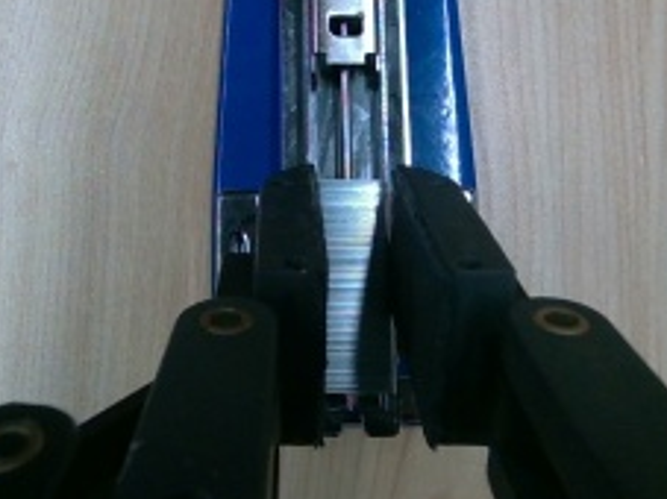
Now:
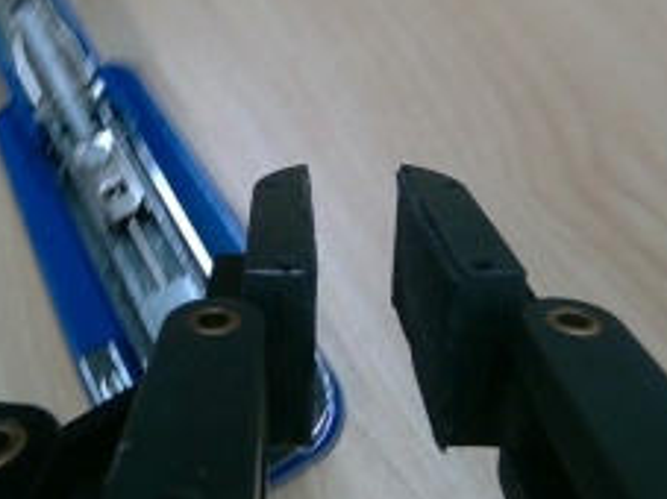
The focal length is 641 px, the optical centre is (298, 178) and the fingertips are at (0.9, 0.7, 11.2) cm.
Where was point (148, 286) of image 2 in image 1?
[330, 160]
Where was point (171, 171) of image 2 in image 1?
[415, 28]
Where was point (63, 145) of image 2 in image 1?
out of view
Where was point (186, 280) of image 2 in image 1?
[375, 176]
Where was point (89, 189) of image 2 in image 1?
[317, 4]
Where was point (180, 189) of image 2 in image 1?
[416, 54]
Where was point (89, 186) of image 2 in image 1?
[319, 1]
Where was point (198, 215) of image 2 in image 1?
[423, 92]
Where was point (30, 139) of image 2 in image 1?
out of view
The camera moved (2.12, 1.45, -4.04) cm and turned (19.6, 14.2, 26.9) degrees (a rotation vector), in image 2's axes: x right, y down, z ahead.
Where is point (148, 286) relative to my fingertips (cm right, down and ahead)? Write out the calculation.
In image 1: (330, 160)
Lens distortion: small
Corrected for the turn = (330, 160) rotated by (-19.6, -14.2, -26.9) degrees = (213, 406)
Parallax in y = 406 - 286 = 120 px
Pixels from centre = 406 - 178 = 228 px
Depth = (focal length · move down - pixels from centre · move ahead) / parallax = (641 · 1.45 - 228 · (-4.04)) / 120 = (929.45 - (-921.12)) / 120 = 1850.57 / 120 = 15.4 cm
Right of the camera = (x - centre x) · depth / focal length = (148 - 298) · 15.4 / 641 = -3.6 cm
Down from the camera = (y - centre y) · depth / focal length = (286 - 178) · 15.4 / 641 = 2.6 cm
Offset = (right, down, depth) - fingertips = (-3.6, 2.6, 15.4) - (0.9, 0.7, 11.2) = (-4.5, 1.9, 4.2) cm
Between the fingers? no
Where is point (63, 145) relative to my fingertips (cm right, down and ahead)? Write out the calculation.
In image 1: out of view, so can't triangulate
Estimated depth ≈ 17.0 cm
Right of the camera = (x - centre x) · depth / focal length = (63 - 298) · 17.0 / 641 = -6.2 cm
Down from the camera = (y - centre y) · depth / focal length = (145 - 178) · 17.0 / 641 = -0.9 cm
Offset = (right, down, depth) - fingertips = (-6.2, -0.9, 17.0) - (0.9, 0.7, 11.2) = (-7.1, -1.6, 5.8) cm
Between the fingers? no
